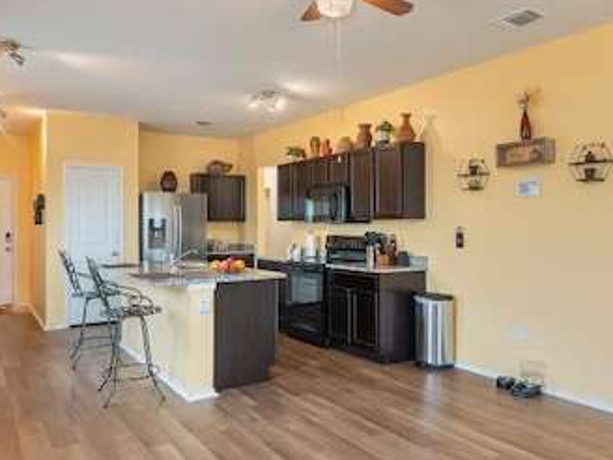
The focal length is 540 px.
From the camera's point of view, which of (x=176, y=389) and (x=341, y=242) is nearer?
(x=176, y=389)

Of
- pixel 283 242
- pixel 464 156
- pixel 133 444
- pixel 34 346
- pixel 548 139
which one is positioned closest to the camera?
pixel 133 444

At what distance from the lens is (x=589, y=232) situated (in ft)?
12.6

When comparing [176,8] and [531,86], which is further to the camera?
[531,86]

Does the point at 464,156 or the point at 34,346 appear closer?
the point at 464,156

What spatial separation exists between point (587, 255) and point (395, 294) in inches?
68.8

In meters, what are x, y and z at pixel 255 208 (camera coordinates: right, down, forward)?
(-0.80, -0.33, 8.49)

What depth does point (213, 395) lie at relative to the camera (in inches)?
161

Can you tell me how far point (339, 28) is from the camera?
3.82 meters

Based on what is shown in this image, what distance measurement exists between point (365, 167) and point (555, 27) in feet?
7.60

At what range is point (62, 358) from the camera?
5.29 m

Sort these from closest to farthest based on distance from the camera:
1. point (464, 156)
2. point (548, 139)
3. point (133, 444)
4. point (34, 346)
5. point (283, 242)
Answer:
point (133, 444) < point (548, 139) < point (464, 156) < point (34, 346) < point (283, 242)

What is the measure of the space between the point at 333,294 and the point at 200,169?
3968 millimetres

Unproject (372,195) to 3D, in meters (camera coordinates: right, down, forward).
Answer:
(0.69, -0.35, 5.52)

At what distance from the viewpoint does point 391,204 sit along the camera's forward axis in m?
5.29

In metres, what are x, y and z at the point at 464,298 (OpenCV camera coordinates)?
(1.44, 0.62, 4.83)

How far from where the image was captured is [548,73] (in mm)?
4105

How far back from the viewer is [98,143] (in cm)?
699

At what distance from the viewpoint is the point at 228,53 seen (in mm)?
4322

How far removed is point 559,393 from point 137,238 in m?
5.48

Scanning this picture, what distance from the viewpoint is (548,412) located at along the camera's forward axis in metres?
3.69

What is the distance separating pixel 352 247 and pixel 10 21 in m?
3.77

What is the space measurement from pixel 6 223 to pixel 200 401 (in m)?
6.13
